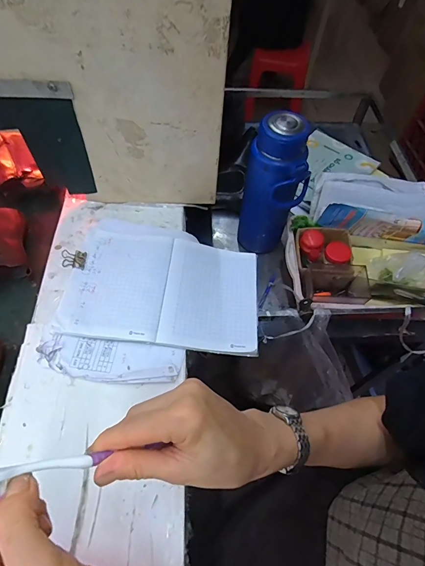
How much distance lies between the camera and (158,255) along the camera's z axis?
0.59 metres

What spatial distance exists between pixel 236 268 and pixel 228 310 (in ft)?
0.29

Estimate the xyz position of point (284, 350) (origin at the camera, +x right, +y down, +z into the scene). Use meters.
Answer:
(0.170, 0.158, 0.790)

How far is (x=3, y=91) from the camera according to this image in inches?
18.65

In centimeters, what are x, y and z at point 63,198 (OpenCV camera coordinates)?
(-28.9, -16.4, 65.4)

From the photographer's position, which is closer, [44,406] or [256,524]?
[256,524]

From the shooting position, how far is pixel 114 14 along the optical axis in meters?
0.41

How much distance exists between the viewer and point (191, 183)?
63.1 cm

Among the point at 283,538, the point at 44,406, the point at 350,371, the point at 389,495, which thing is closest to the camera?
the point at 389,495

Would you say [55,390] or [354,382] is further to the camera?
[354,382]

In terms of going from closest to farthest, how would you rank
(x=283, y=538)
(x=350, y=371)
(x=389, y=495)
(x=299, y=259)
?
(x=389, y=495)
(x=283, y=538)
(x=299, y=259)
(x=350, y=371)

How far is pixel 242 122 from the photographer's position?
3.197 feet

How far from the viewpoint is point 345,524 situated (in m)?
0.30

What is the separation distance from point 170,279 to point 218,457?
0.36 meters

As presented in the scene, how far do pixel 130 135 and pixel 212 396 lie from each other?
44.6 cm

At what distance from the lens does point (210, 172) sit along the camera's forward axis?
0.61m

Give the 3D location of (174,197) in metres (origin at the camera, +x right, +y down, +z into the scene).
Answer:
(-0.074, -0.167, 0.657)

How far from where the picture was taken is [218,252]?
619 mm

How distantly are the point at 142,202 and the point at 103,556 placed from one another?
1.788 feet

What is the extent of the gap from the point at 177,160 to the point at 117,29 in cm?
20.0

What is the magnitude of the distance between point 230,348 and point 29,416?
28.8 cm

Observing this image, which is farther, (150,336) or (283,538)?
(150,336)

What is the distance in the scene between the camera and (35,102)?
0.49 meters
